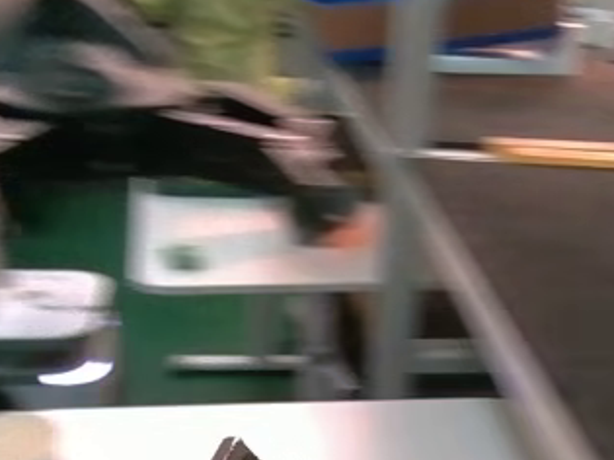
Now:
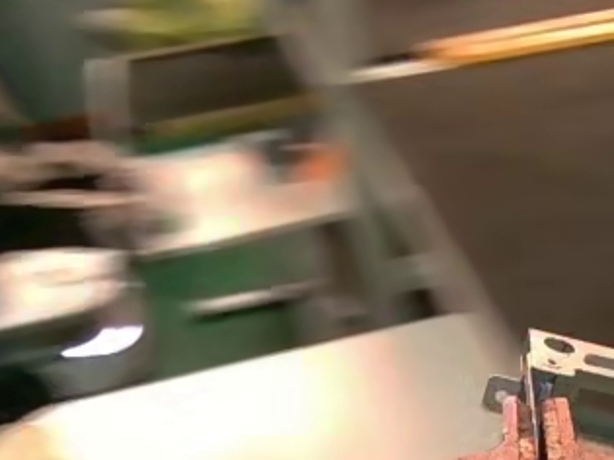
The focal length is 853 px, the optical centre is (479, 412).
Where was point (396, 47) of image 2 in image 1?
[458, 136]
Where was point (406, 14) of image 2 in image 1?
[470, 112]
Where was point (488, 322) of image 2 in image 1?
[545, 394]
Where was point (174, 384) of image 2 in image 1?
[179, 410]
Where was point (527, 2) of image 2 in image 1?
[580, 127]
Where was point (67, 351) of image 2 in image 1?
[41, 376]
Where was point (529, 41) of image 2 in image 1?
[585, 157]
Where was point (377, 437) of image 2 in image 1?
out of view
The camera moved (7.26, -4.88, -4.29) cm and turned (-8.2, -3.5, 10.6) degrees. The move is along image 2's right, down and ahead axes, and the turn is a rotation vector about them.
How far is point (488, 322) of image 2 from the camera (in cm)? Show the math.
Same point in image 1: (545, 394)
Lens distortion: small
With the camera's turn undone = (545, 394) rotated by (8.2, 3.5, -10.6) degrees = (583, 254)
Disparity in x = 583 - 488 = 95 px
Pixels from centre = 583 - 479 = 104 px
Depth = (focal length × move right - pixels from centre × move ahead) / disparity = (853 × 7.26 - 104 × (-4.29)) / 95 = (6192.78 - (-446.16)) / 95 = 6638.94 / 95 = 69.9 cm
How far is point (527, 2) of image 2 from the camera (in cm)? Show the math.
Same point in image 1: (580, 127)
Lens distortion: small
With the camera's turn undone = (580, 127) rotated by (8.2, 3.5, -10.6) degrees = (571, -39)
Disparity in x = 571 - 527 = 44 px
Pixels from centre = 571 - 479 = 92 px
Depth = (focal length × move right - pixels from centre × move ahead) / disparity = (853 × 7.26 - 92 × (-4.29)) / 44 = (6192.78 - (-394.68)) / 44 = 6587.46 / 44 = 149.7 cm
